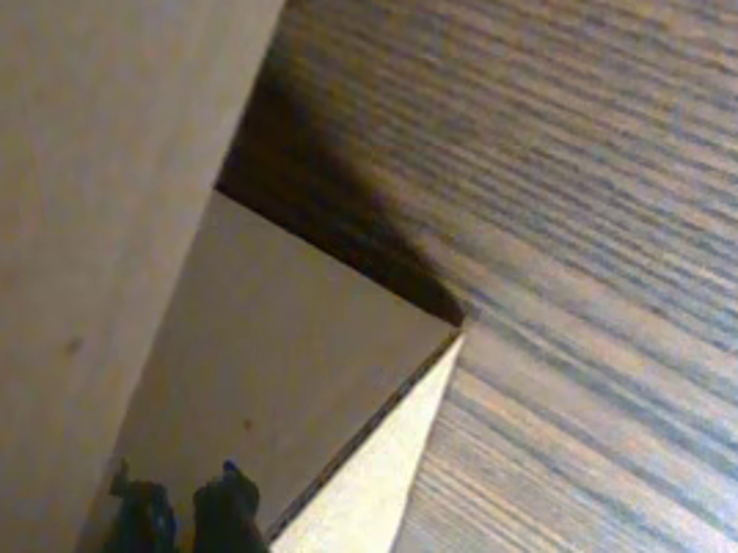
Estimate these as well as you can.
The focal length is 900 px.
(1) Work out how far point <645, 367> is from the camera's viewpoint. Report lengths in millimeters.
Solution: approximately 126 millimeters
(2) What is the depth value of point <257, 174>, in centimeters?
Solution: approximately 14.7 centimeters
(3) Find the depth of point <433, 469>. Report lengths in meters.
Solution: approximately 0.163 meters
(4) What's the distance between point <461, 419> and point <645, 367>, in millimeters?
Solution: approximately 35 millimeters
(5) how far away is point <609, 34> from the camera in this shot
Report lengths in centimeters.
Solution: approximately 10.4 centimeters
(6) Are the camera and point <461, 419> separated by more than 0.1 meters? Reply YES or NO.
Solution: YES
